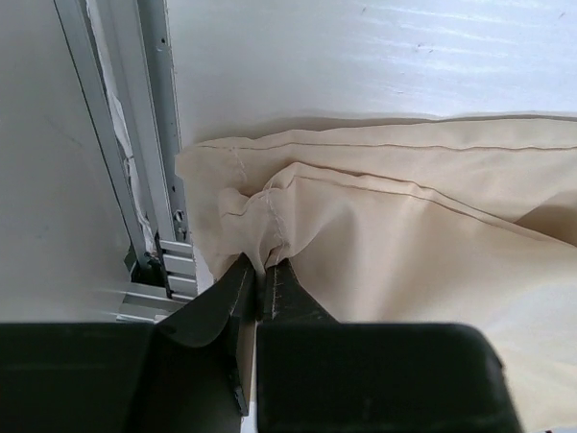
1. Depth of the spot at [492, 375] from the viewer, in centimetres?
The depth is 3.3 cm.
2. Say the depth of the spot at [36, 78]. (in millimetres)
It's roughly 154 mm from the lens.
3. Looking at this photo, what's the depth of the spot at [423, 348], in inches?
Roughly 1.3 in.
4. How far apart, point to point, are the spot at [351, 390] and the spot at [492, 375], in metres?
Around 0.013 m.
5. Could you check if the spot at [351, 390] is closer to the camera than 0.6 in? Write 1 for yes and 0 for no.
0
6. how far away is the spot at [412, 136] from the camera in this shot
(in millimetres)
132 mm, roughly.
